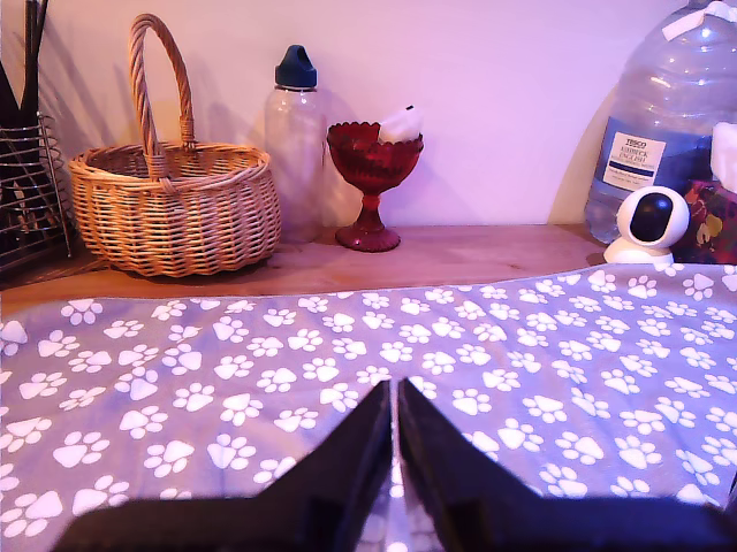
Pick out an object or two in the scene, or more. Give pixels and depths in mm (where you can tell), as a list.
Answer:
- large water jug (668, 128)
- red goblet dish (371, 173): 526 mm
- blue cap (296, 73): 521 mm
- wicker basket (174, 201): 451 mm

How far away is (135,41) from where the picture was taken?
441 mm

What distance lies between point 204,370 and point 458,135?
0.425 metres

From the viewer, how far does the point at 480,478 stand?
81 millimetres

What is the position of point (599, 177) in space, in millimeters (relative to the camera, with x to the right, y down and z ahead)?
(282, -128, 649)

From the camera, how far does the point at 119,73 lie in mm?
548

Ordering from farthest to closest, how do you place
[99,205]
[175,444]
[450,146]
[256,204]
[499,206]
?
[499,206], [450,146], [256,204], [99,205], [175,444]

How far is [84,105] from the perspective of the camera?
55.9cm

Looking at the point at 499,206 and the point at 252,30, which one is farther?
the point at 499,206

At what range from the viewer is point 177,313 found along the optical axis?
41.5cm

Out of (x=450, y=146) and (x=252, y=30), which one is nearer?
(x=252, y=30)

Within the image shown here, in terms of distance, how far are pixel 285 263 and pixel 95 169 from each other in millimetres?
199

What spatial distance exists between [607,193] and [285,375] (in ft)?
1.560

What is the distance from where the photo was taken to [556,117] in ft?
2.095

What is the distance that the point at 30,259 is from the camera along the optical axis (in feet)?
1.668

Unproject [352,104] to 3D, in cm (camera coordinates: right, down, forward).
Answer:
(-2.2, -20.3, 59.7)

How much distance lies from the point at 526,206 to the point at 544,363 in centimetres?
34.9

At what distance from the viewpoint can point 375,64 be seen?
0.579m
